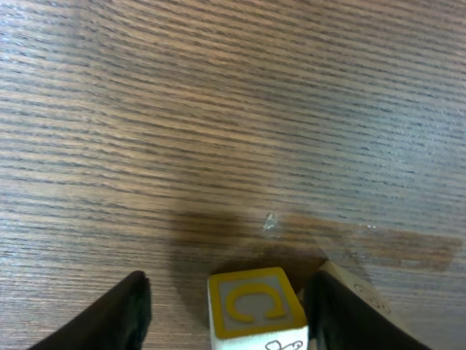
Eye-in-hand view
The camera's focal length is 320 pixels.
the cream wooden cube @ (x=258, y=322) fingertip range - 0.014 m
